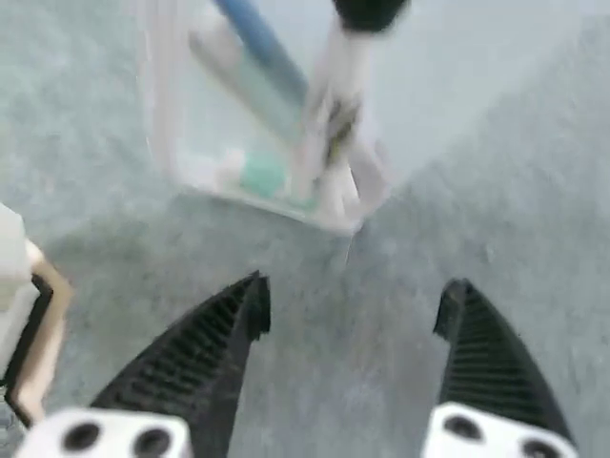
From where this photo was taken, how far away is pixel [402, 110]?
I'd estimate 29.6 cm.

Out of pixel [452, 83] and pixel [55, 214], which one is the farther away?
pixel [452, 83]

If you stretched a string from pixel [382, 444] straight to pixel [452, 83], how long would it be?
Close to 23.7 cm.

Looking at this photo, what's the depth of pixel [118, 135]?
Roughly 27.6 cm.

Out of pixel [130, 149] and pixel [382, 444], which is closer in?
Pixel [382, 444] is in front.

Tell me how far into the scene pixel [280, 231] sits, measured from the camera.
26.5 cm, roughly.

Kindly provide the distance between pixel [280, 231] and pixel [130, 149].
Around 10.9 cm.

